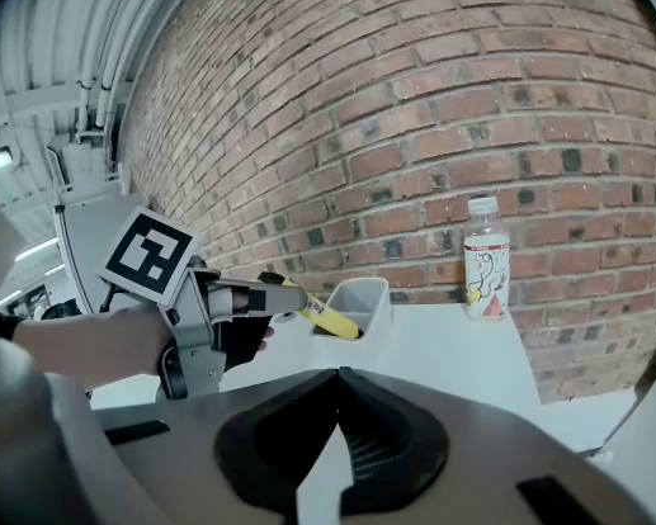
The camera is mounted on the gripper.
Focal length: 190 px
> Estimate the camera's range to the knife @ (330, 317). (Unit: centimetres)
23.3
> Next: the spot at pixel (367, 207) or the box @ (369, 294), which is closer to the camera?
box @ (369, 294)
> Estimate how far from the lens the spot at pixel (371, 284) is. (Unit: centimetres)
30.4
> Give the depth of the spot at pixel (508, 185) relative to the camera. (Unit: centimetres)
22.9
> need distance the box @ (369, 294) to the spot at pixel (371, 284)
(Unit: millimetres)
18
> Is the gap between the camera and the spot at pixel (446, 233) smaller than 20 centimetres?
No
